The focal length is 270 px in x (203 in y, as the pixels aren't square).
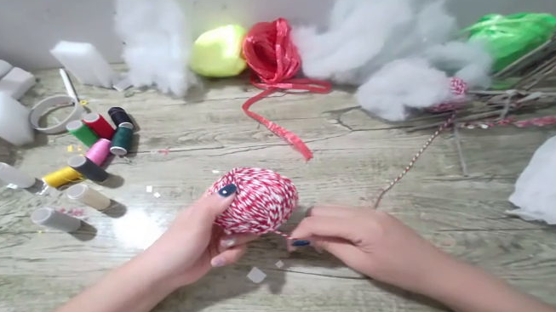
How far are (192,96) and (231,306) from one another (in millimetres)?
381

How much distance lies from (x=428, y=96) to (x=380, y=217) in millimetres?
215

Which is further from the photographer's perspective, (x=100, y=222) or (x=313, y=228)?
(x=100, y=222)

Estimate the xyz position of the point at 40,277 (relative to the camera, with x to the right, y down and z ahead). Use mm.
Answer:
(-252, 169, 221)

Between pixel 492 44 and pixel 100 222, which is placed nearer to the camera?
pixel 100 222

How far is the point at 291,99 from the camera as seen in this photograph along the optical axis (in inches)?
16.88

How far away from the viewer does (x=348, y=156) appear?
14.10 inches

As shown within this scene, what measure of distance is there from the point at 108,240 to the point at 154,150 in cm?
16.5

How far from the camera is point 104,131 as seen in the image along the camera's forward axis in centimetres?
33.9

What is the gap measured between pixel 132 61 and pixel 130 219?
0.323 m

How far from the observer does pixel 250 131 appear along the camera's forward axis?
1.246 feet

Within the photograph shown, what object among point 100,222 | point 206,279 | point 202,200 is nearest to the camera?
point 202,200

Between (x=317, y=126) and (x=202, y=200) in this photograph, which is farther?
(x=317, y=126)

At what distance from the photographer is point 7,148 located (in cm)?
34.2

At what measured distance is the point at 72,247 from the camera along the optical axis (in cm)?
24.6

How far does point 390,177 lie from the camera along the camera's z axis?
0.336 meters

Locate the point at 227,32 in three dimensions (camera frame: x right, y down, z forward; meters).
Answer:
(-0.078, -0.233, 0.425)

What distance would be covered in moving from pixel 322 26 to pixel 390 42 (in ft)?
0.335

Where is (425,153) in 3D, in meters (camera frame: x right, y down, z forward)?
(0.172, 0.000, 0.365)

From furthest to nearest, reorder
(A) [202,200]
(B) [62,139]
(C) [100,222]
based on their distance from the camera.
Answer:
(B) [62,139] > (C) [100,222] > (A) [202,200]

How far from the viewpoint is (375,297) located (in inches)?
9.44

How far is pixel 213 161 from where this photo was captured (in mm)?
340

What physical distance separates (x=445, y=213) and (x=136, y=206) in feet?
1.116
